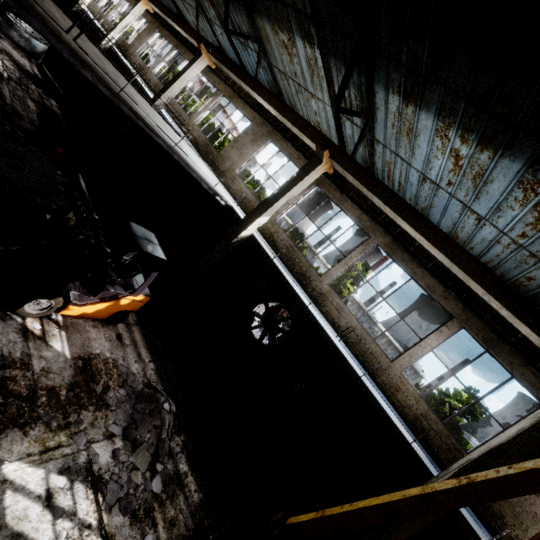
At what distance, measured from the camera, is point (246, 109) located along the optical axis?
15875 millimetres

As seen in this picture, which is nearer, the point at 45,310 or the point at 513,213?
the point at 45,310

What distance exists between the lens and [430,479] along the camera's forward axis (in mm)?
6270

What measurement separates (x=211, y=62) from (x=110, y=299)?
45.9 ft

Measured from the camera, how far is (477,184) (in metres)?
6.99

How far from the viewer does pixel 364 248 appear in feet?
36.1

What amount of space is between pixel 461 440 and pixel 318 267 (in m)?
18.3

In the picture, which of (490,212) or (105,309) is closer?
(105,309)

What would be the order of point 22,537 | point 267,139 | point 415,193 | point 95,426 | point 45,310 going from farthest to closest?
point 267,139 > point 415,193 > point 45,310 > point 95,426 > point 22,537

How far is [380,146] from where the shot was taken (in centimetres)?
961

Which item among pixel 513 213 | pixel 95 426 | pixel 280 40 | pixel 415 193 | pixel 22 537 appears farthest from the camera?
pixel 280 40

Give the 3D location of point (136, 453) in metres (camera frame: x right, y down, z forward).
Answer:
(-2.60, 3.57, 5.26)

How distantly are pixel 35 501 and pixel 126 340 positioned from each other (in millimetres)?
3697

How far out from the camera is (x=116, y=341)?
22.3ft

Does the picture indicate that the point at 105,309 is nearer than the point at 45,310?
No

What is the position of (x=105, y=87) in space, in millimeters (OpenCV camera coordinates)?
(-3713, -4133, 6109)

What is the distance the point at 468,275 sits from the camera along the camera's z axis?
22.1 feet

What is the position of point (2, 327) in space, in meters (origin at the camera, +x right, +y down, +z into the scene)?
(-4.82, 1.04, 4.86)

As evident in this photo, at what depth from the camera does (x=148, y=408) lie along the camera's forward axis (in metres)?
5.95

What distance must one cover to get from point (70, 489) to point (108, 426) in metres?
1.16

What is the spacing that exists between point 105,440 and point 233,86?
738 inches

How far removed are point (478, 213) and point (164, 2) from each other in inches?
1158

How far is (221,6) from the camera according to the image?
515 inches
